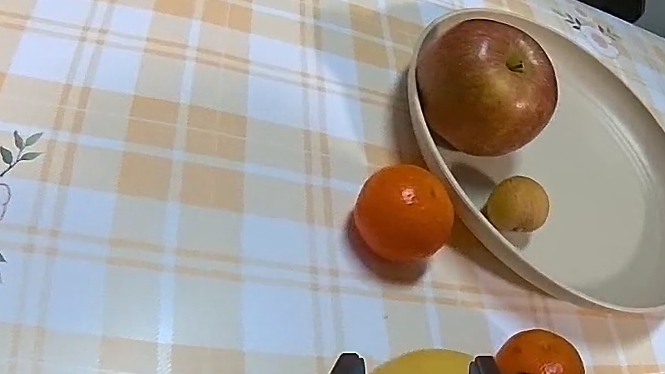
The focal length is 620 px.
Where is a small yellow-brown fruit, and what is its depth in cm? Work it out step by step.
Pixel: (516, 205)
Edge pixels: (485, 204), (548, 204)
Size in the image = 548 − 485 = 63 px
Physical size ≈ 2.9 cm
Depth = focal length × physical size ÷ size in the image = 620 × 2.9 ÷ 63 = 28.5 cm
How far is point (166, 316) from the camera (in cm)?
19.6
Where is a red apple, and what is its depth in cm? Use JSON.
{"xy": [483, 77], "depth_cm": 25.9}
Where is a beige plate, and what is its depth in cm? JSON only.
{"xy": [617, 242], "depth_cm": 33.3}
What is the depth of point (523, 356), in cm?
23.1
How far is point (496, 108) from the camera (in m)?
0.263
